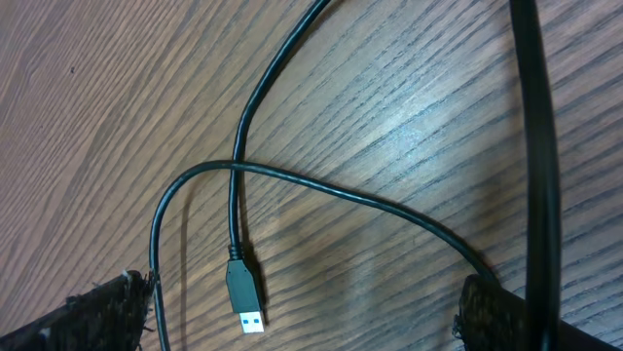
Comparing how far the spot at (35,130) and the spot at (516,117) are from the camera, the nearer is the spot at (516,117).
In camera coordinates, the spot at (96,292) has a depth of 7.7 cm.
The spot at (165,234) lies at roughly 19.5 cm from the camera.
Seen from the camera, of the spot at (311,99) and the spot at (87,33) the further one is the spot at (87,33).
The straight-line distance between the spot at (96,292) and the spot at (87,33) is 20.9 cm.
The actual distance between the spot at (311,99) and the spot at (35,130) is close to 23.9 cm.
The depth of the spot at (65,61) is 22.5 cm.
